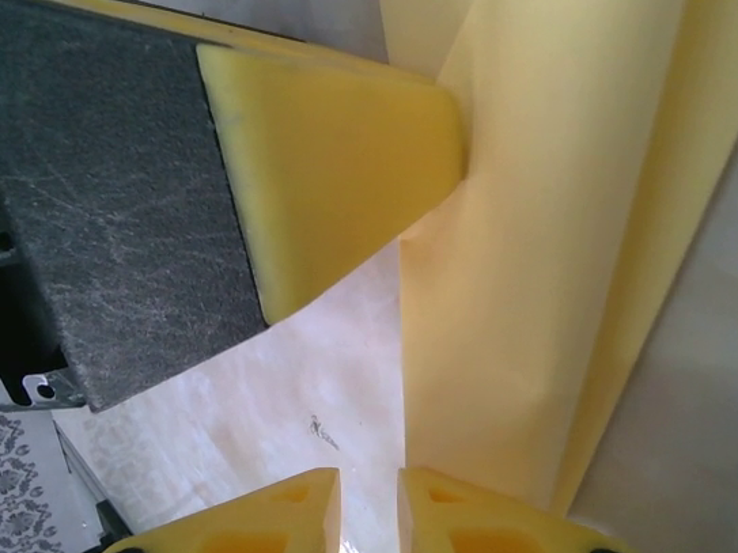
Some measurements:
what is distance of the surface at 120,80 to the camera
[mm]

around 53 mm

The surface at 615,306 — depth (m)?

around 0.078 m

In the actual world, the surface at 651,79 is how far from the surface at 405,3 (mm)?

around 44 mm

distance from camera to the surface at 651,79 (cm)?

around 6.6 cm

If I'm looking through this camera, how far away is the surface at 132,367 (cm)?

around 6.3 cm

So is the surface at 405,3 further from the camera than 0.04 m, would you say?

yes

